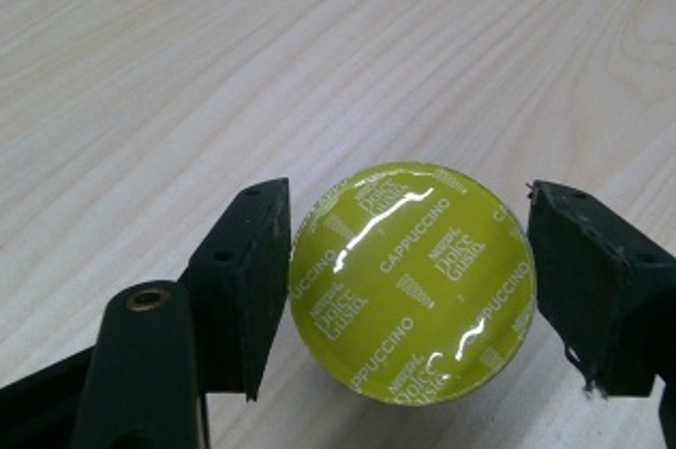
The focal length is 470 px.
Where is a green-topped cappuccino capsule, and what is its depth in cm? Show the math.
Location: (411, 274)
Endpoints: (289, 284), (533, 284)
Span in pixels = 533 - 289 = 244 px
Actual span: about 4.5 cm
Distance = focal length * actual span / span in pixels = 470 * 4.5 / 244 = 8.7 cm
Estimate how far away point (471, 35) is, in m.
0.189
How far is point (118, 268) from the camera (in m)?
0.141
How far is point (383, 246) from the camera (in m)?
0.087
